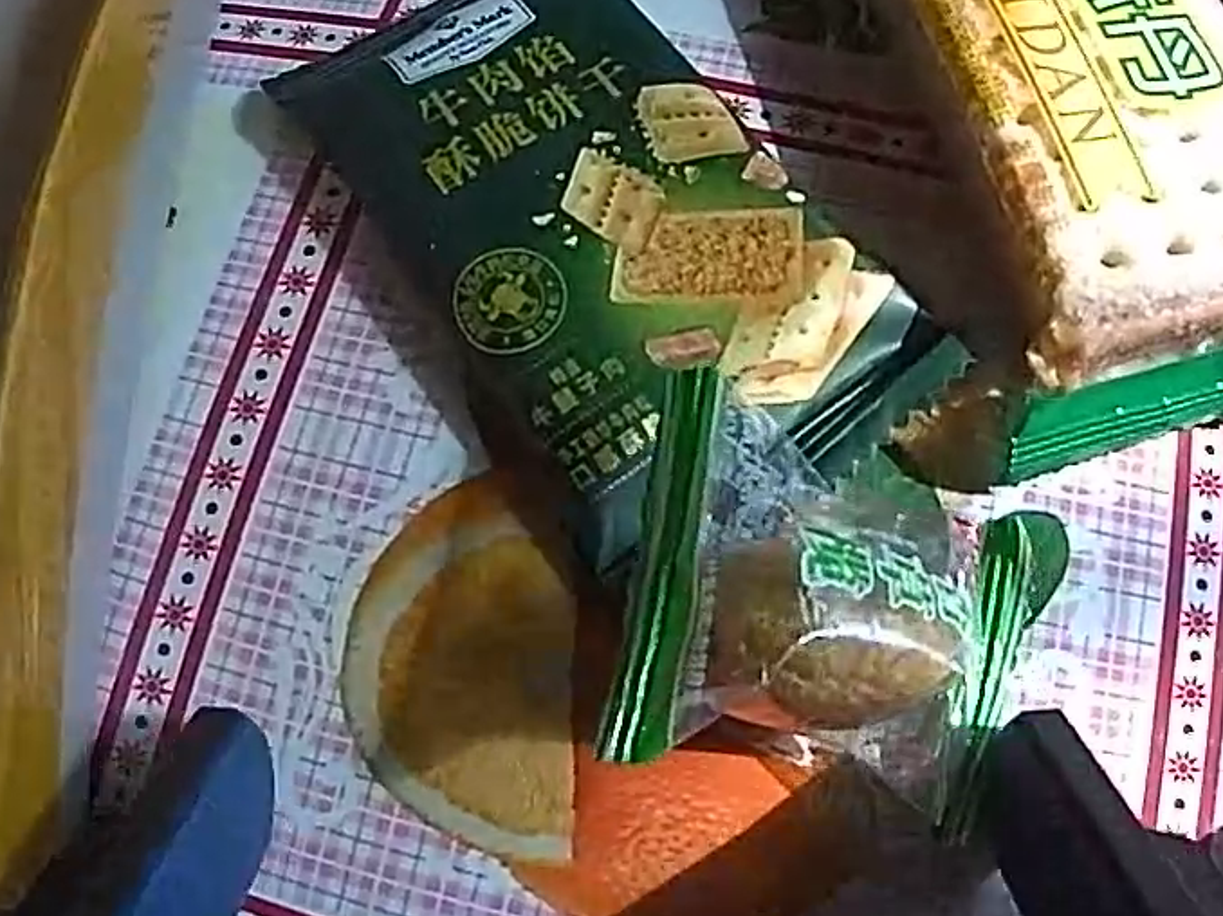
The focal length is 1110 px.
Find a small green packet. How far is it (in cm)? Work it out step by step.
Pixel: (590, 215)
Opposite edges: (457, 341), (750, 140)
Apparent span = √((750 - 457)² + (341 - 140)²) = 355 px
True span ≈ 4.5 cm
Distance = focal length × true span / apparent span = 1110 × 4.5 / 355 = 14.1 cm
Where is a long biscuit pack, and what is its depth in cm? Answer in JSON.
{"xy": [1171, 247], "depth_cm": 12.5}
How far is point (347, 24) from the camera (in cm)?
16.0
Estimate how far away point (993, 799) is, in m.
0.11
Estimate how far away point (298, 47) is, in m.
0.16
